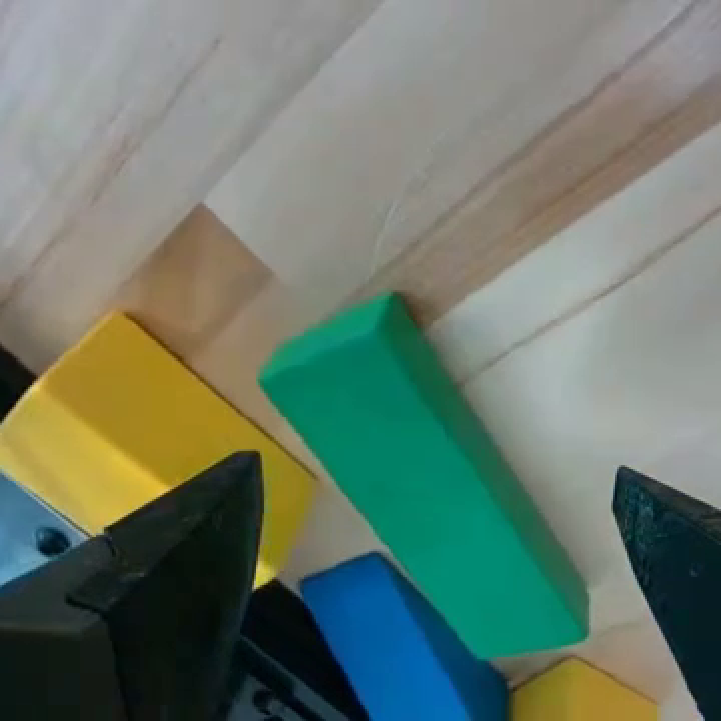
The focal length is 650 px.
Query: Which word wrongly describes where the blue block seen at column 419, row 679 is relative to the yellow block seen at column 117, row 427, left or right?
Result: Left.
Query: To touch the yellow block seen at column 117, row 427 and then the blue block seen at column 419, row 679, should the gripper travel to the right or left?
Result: Right.
